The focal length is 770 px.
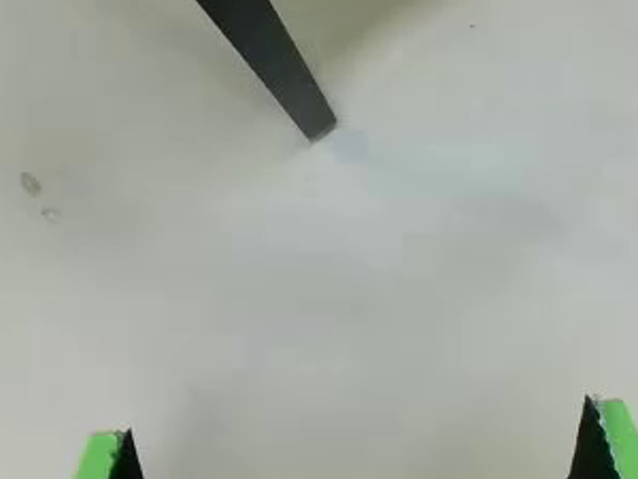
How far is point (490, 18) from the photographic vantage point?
259 mm

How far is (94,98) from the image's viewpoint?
27.2 centimetres

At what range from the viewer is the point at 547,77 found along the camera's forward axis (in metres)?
0.255

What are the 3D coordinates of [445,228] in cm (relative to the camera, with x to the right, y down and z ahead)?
(4.2, -0.4, 25.4)

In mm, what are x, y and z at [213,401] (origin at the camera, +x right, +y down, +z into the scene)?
(-36, 55, 257)

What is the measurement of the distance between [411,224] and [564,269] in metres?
0.054

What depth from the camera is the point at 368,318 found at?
9.99 inches

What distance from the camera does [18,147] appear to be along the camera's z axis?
0.274 metres

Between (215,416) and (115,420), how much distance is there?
0.121 ft

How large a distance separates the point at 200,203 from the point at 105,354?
64mm

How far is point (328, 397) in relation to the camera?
253mm

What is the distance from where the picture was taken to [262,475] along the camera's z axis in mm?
253

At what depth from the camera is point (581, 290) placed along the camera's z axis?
24.7 centimetres

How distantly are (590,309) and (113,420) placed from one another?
16.9 cm

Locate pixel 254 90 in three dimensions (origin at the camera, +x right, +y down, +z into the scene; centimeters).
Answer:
(-2.3, -5.2, 26.5)

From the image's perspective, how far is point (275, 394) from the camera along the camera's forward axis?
255 mm

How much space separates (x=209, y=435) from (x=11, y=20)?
0.177 m

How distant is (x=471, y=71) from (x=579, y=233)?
0.067m
